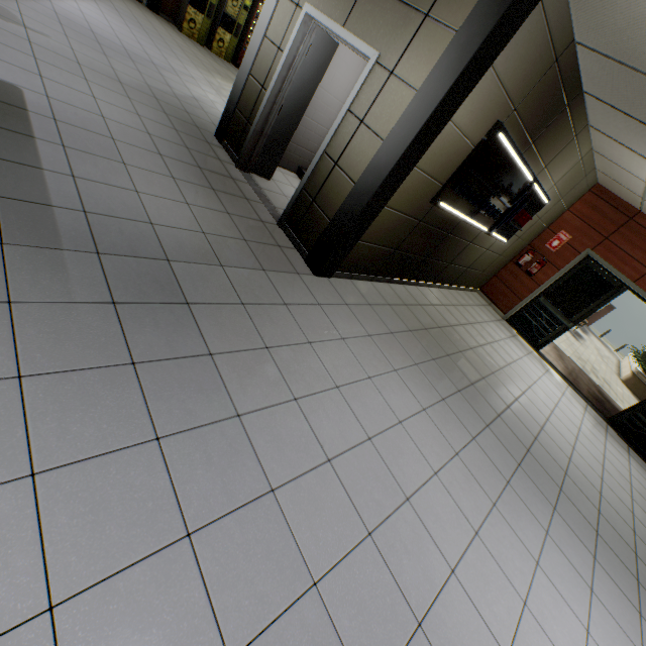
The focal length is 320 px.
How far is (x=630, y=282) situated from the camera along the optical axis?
6605 mm

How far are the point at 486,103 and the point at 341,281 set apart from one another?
7.98 feet

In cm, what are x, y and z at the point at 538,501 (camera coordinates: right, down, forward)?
(226, 187, 339)

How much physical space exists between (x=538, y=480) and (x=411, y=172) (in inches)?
148

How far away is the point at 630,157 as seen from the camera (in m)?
4.64

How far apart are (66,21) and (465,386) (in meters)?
8.40

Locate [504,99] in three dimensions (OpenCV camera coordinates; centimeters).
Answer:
(188, -232, 336)

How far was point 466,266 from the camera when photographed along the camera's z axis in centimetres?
676

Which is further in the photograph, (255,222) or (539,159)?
(539,159)

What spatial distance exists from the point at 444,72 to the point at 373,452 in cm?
333

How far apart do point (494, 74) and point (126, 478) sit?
424cm

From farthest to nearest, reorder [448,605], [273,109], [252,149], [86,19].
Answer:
[86,19], [252,149], [273,109], [448,605]

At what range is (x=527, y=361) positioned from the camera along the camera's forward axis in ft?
22.3

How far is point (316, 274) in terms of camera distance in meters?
4.01

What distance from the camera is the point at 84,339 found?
73.7 inches

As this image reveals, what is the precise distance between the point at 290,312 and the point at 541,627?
122 inches

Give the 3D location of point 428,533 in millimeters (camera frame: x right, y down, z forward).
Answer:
(753, 1503, 2307)

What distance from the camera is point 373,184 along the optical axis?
340 cm

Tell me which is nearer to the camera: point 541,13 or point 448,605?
point 448,605

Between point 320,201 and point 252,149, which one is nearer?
point 320,201

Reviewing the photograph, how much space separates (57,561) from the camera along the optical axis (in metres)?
1.23

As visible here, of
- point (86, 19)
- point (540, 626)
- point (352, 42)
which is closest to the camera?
point (540, 626)

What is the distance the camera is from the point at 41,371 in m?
1.64
